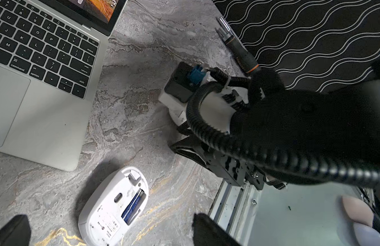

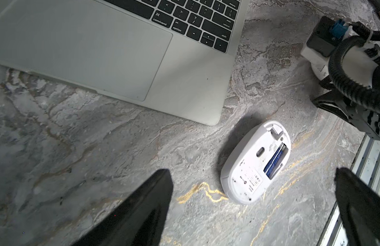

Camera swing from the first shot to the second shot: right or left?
left
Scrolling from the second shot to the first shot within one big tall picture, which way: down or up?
up
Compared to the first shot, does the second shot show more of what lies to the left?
yes
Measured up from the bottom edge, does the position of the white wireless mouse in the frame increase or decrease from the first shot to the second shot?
increase
